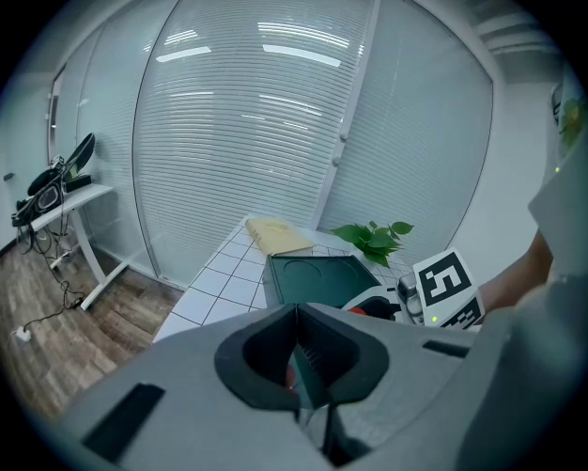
From the viewpoint of this photo, the point at x=246, y=298 is 27.4 centimeters away.
Between the point at x=280, y=252 and the box at x=320, y=276, the object deeper in the scene is the point at x=280, y=252.
Relative to the camera, the point at x=360, y=306 sits at a depth of 20.0 centimeters.
Relative to the camera, the point at x=407, y=170 sits at a depth of 56.2 centimeters.
In this image, the depth of the point at x=297, y=156 is roughly 56.1 centimeters.
The camera sees the point at x=279, y=121 at a depth of 49.2 centimeters.
Relative to the camera, the point at x=272, y=148 sits at a depth of 54.3 centimeters.
